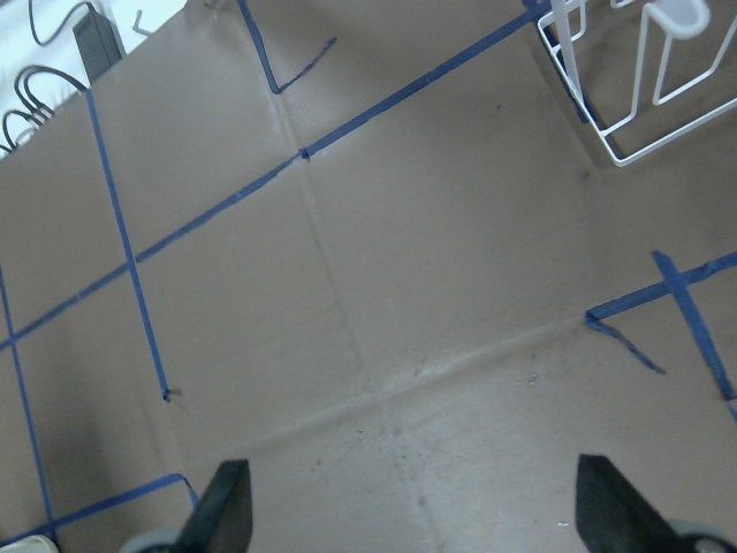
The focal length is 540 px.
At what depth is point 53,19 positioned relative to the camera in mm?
826

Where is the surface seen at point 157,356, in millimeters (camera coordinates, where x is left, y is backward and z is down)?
(233, -585, 87)

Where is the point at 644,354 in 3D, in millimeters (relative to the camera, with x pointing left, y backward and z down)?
(-195, -381, 55)

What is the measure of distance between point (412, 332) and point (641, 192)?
0.206m

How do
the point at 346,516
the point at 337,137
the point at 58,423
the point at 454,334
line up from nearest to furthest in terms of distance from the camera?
the point at 454,334 → the point at 346,516 → the point at 337,137 → the point at 58,423

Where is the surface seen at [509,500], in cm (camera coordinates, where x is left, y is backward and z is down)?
(-10.7, -41.4, 17.3)

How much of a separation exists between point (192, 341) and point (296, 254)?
0.155 metres

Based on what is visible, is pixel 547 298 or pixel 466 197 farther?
pixel 466 197

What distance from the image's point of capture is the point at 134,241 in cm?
61.3

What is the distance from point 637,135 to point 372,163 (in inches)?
8.48

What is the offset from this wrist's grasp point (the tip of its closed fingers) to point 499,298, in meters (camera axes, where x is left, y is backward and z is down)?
(-0.091, -0.268, -0.040)

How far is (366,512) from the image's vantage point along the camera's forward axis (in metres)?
0.466

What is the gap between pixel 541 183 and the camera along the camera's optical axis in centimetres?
42.0

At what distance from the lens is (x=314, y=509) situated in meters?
0.488

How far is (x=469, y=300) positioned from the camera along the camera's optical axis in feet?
1.440

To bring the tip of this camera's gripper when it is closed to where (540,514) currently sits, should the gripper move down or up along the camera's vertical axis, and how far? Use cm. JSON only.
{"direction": "down", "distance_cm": 12.2}

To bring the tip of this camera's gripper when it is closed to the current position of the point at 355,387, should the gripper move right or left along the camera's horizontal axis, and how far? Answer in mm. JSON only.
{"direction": "left", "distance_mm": 26}

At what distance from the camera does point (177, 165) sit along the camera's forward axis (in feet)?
1.938

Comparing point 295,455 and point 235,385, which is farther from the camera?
point 235,385

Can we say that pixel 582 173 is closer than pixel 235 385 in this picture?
Yes

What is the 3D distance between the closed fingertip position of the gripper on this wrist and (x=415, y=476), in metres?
0.309

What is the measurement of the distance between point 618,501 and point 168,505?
1.819 ft

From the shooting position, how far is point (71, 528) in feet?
2.067

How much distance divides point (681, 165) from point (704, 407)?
16.9 cm

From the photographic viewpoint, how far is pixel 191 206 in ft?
1.895

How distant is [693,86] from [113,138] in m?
0.597

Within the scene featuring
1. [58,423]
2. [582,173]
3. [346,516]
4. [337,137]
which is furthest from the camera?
[58,423]
